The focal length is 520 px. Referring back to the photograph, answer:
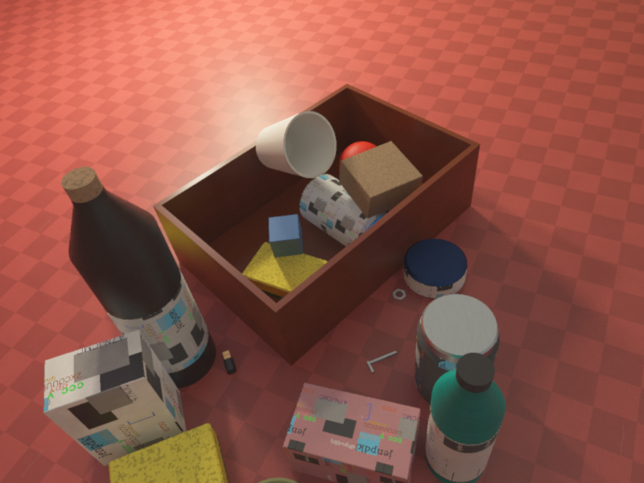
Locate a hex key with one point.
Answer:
(377, 360)

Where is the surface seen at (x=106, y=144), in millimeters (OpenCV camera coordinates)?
(-424, -191, 1032)

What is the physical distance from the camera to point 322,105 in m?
0.843

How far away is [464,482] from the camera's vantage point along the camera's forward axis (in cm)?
53.9

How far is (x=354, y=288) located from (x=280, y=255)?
12.7 centimetres

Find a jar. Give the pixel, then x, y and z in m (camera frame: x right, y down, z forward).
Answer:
(452, 337), at (0.131, 0.097, 0.528)

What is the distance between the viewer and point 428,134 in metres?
0.785

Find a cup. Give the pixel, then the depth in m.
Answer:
[300, 145], 0.799 m

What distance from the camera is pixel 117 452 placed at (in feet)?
1.933

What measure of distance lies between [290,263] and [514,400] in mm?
335

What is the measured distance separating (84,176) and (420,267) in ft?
1.410

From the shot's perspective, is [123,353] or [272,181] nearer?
[123,353]

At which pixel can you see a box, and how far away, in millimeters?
(351,437), 527 millimeters

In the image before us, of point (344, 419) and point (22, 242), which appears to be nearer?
point (344, 419)

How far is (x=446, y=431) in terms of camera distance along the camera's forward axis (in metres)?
0.465

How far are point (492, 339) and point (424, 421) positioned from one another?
0.143m

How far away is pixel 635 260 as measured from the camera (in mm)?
720

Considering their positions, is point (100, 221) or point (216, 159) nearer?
point (100, 221)

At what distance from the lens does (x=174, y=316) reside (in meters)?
0.571

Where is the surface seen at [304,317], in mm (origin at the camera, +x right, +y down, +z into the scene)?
(-21, 91, 627)

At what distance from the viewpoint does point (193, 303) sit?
61.2 centimetres
